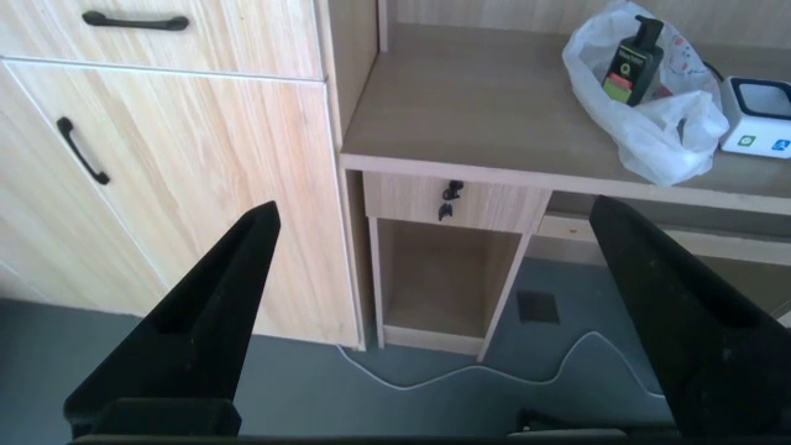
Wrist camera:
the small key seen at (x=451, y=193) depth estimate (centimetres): 62.0
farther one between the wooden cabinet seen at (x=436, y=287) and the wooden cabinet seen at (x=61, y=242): wooden cabinet seen at (x=436, y=287)
